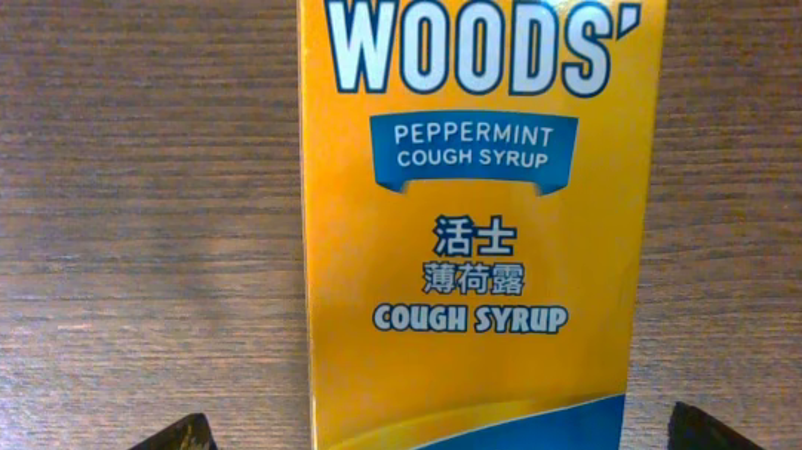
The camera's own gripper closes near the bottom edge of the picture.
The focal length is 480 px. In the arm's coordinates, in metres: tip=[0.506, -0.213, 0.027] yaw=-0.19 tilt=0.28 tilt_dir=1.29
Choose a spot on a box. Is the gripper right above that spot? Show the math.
Box: at (479, 98)
Spot straight below the gripper: (420, 441)
Gap right in the picture ≈ 0.008 m
Gap up in the picture ≈ 0.063 m
Picture right, in the arm's axes = (cos(yaw), sin(yaw)) = (cos(-0.19), sin(-0.19)) = (0.982, -0.189)
Picture up, in the arm's axes = (-sin(yaw), cos(yaw)) = (0.189, 0.982)
Move = gap right · picture right + gap up · picture up = 0.008 · (0.982, -0.189) + 0.063 · (0.189, 0.982) = (0.020, 0.060) m
Target = tip + move = (0.506, -0.213) + (0.020, 0.060) = (0.526, -0.153) m
Distance to move = √(0.020² + 0.060²) = 0.063 m
Lined up (within 0.02 m)? 0.063 ≥ 0.02, so no
